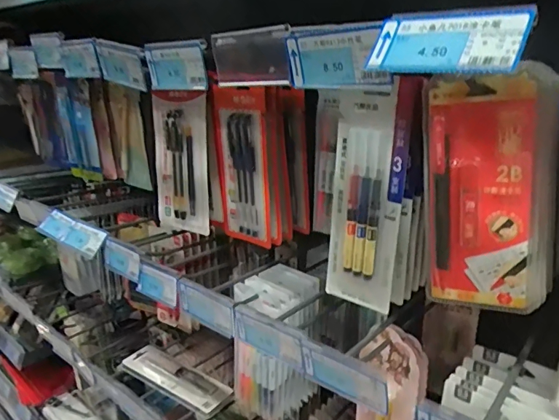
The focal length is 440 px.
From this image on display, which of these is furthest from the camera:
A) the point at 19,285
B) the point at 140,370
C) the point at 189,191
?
the point at 19,285

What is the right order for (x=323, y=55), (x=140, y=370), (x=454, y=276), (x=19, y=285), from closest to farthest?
(x=323, y=55) < (x=454, y=276) < (x=140, y=370) < (x=19, y=285)

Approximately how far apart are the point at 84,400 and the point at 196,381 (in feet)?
2.00

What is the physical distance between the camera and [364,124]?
0.38m

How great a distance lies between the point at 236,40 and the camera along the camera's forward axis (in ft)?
1.27

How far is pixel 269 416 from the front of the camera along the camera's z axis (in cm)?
60.8

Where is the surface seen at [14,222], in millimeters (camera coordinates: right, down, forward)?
(-662, 32, 1107)

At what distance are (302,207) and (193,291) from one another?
0.18 meters

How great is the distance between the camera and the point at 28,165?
114.4 cm

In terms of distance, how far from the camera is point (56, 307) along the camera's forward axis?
1.05m

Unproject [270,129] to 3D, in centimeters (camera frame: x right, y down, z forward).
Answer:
(-1.1, -9.3, 51.4)

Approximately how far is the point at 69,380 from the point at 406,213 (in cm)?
125.5

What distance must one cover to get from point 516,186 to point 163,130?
0.43m

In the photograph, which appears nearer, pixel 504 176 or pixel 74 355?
pixel 504 176

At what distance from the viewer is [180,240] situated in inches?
28.47

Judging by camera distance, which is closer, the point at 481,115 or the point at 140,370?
the point at 481,115

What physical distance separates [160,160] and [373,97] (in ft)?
1.15

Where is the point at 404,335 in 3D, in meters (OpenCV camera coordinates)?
(0.130, 0.131, 0.462)

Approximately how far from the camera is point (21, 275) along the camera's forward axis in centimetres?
107.0

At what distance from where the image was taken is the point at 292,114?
1.820 ft

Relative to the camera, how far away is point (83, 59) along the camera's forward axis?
54.0cm

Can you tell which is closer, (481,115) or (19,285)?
(481,115)

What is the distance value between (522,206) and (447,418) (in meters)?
0.16
